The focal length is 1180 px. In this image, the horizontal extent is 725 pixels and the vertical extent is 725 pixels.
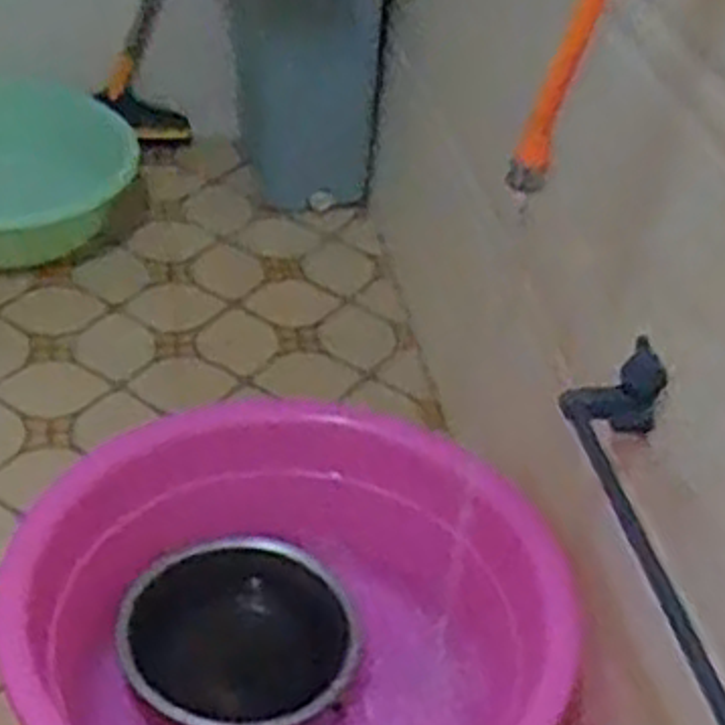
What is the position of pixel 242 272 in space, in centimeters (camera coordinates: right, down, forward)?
(-15.3, -11.4, 149.7)

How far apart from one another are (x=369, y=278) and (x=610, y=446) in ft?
2.191

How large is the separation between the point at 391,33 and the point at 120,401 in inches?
21.63

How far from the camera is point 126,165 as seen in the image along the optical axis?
4.708ft

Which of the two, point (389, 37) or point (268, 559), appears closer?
point (268, 559)

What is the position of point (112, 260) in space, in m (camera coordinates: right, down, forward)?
(-0.318, -0.130, 1.494)

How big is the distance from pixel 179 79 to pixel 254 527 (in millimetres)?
796

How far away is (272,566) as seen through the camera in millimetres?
1073

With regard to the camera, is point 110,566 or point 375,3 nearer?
point 110,566

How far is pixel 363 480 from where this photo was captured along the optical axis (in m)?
1.092

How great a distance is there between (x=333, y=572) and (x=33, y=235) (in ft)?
2.069

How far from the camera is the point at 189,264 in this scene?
1529mm

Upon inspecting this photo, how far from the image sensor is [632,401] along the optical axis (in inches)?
32.52

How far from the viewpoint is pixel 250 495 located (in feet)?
3.540

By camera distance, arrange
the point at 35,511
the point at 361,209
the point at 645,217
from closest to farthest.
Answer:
the point at 645,217 → the point at 35,511 → the point at 361,209

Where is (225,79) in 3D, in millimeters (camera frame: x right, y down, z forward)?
(-193, -399, 1671)

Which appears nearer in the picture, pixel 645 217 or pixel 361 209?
pixel 645 217

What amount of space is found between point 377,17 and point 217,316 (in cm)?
40.8

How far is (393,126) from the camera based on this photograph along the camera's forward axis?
1.447 metres

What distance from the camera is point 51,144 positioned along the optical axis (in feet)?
4.744

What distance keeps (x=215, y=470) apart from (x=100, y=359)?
0.326m

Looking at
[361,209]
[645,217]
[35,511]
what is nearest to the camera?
[645,217]

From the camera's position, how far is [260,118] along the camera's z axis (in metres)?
1.531
